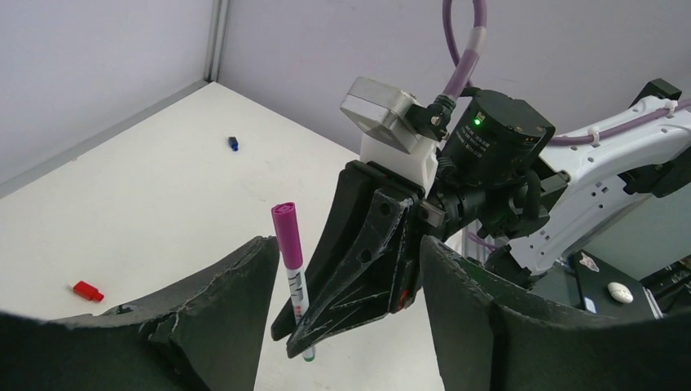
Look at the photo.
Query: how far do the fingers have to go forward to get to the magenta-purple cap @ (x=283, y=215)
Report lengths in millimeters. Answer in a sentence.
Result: Measured along the approach axis, the fingertips are short of the magenta-purple cap @ (x=283, y=215) by 23 millimeters.
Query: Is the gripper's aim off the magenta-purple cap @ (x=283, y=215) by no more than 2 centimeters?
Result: no
